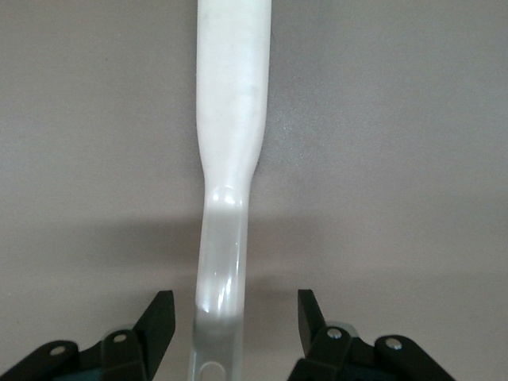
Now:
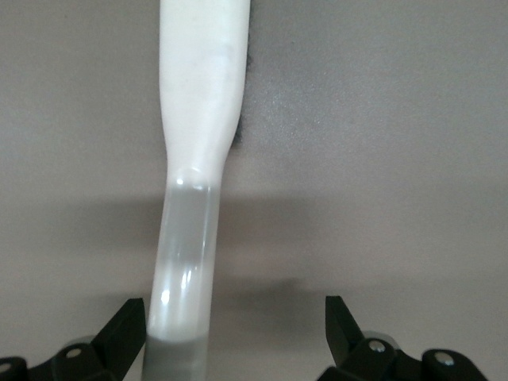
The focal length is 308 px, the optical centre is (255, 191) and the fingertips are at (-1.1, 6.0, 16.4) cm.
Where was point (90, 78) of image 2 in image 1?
[126, 111]
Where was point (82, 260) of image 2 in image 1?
[118, 269]
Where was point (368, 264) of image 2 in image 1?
[370, 267]
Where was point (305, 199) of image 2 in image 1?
[313, 211]
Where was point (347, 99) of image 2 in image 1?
[346, 124]
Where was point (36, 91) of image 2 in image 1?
[79, 122]
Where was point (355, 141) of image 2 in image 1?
[355, 160]
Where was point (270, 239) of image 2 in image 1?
[284, 246]
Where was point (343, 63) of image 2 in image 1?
[342, 95]
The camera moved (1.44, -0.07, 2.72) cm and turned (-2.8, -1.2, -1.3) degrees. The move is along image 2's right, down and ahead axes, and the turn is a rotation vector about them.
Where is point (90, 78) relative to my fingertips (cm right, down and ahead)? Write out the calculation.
Match in image 1: (126, 111)
Lens distortion: small
Corrected for the turn = (126, 111) rotated by (2.8, 1.2, 1.3) degrees = (134, 93)
Parallax in x = 134 - 90 = 44 px
Pixels from centre = 134 - 255 = -121 px
Depth = (focal length * move right - pixels from centre * move ahead) / parallax = (308 * 1.44 - (-121) * 2.72) / 44 = (443.52 - (-329.12)) / 44 = 772.64 / 44 = 17.6 cm
Right of the camera = (x - centre x) * depth / focal length = (90 - 255) * 17.6 / 308 = -9.4 cm
Down from the camera = (y - centre y) * depth / focal length = (78 - 191) * 17.6 / 308 = -6.5 cm
Offset = (right, down, depth) - fingertips = (-9.4, -6.5, 17.6) - (-1.1, 6.0, 16.4) = (-8.3, -12.5, 1.2) cm
Is that point where the fingertips would close? no
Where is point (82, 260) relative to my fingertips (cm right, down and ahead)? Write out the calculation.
Match in image 1: (118, 269)
Lens distortion: small
Corrected for the turn = (118, 269) rotated by (2.8, 1.2, 1.3) degrees = (126, 250)
Parallax in x = 126 - 82 = 44 px
Pixels from centre = 126 - 255 = -129 px
Depth = (focal length * move right - pixels from centre * move ahead) / parallax = (308 * 1.44 - (-129) * 2.72) / 44 = (443.52 - (-350.88)) / 44 = 794.4 / 44 = 18.1 cm
Right of the camera = (x - centre x) * depth / focal length = (82 - 255) * 18.1 / 308 = -10.2 cm
Down from the camera = (y - centre y) * depth / focal length = (260 - 191) * 18.1 / 308 = 4.1 cm
Offset = (right, down, depth) - fingertips = (-10.2, 4.1, 18.1) - (-1.1, 6.0, 16.4) = (-9.1, -1.9, 1.7) cm
Is that point where the fingertips would close? no
